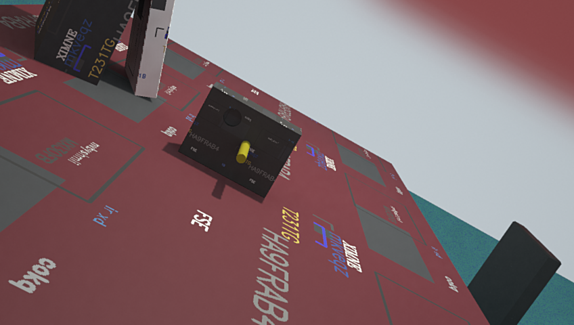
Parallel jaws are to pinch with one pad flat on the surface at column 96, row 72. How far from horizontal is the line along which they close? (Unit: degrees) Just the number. 0
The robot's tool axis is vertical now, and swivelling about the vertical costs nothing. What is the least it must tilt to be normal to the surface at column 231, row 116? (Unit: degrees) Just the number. 90
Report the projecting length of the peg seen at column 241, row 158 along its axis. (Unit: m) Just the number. 0.044
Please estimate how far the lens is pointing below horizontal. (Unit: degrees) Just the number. 13
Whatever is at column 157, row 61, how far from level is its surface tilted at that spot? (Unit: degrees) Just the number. 90
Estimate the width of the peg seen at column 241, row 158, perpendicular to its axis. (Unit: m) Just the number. 0.007
